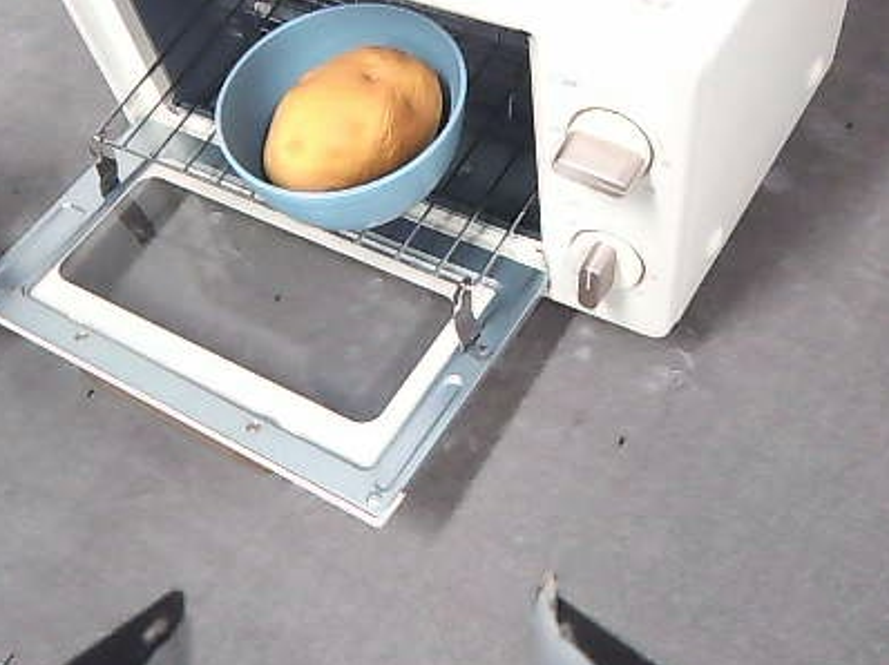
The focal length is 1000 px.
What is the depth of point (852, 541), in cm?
46.3
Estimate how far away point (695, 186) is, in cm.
41.4
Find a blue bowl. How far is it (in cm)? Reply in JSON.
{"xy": [271, 68], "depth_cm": 50.0}
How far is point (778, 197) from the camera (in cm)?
56.1
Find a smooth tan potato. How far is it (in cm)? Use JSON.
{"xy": [367, 108], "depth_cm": 45.8}
